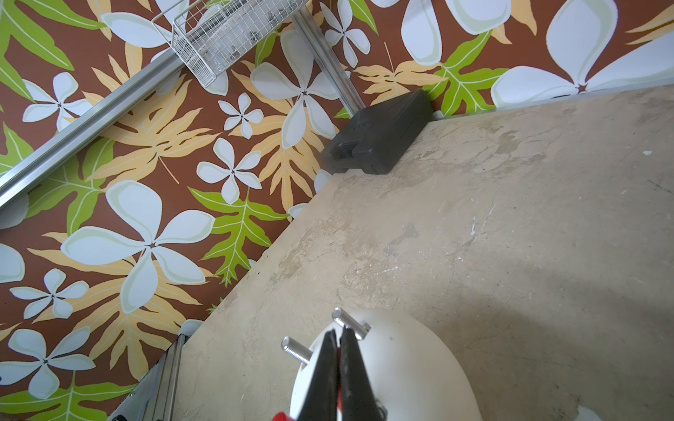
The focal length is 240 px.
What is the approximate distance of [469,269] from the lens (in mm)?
245

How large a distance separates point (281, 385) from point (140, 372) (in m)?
0.490

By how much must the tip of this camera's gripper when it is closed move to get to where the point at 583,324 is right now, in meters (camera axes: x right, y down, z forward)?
(0.176, 0.026, 0.073)

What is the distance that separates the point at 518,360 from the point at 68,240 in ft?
2.343

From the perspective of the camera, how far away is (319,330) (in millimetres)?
318

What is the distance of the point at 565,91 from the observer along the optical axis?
34.1 centimetres

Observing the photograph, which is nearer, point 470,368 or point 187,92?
point 470,368

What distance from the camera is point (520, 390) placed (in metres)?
0.167

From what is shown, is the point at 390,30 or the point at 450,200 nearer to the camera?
the point at 450,200

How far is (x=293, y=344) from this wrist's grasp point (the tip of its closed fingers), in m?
0.068

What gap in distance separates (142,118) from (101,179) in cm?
13.6

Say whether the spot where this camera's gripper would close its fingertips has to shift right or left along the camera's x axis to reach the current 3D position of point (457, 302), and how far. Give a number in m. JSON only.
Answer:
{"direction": "right", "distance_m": 0.119}

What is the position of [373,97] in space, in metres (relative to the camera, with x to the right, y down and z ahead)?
(0.103, -0.284, 0.643)

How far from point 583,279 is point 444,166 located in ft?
0.743

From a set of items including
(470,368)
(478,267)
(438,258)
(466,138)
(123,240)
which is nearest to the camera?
(470,368)

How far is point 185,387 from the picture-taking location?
432 millimetres

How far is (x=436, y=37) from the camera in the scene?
41.4cm

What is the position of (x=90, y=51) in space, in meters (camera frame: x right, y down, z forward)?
(-0.447, -0.269, 0.430)

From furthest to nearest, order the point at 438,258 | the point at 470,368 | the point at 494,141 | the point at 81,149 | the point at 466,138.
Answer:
the point at 81,149
the point at 466,138
the point at 494,141
the point at 438,258
the point at 470,368

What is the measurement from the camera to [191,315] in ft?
1.941

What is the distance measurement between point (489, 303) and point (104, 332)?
0.722 m

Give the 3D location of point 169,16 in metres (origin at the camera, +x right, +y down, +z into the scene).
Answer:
(-0.335, -0.363, 0.474)

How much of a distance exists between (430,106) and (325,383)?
0.539 m

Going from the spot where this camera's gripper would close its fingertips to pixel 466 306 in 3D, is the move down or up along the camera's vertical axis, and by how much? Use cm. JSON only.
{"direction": "down", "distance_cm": 3.5}

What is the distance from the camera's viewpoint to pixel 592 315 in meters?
0.169

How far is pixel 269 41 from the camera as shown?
0.571 meters
